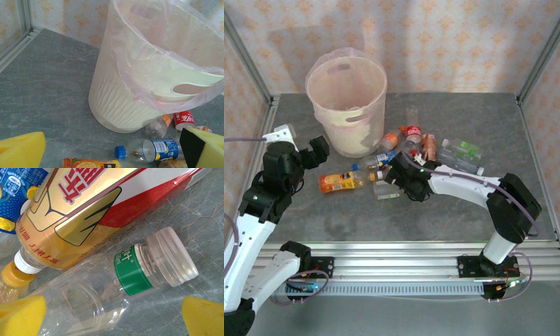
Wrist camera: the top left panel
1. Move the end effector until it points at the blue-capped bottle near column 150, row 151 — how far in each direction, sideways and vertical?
Aligning the claw with the blue-capped bottle near column 150, row 151 in the gripper's frame takes 4.0 inches right and 9.4 inches down.
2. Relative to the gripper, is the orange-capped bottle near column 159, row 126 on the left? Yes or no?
no
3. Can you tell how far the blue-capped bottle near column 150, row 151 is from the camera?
The camera sees the blue-capped bottle near column 150, row 151 at a depth of 13.9 inches.
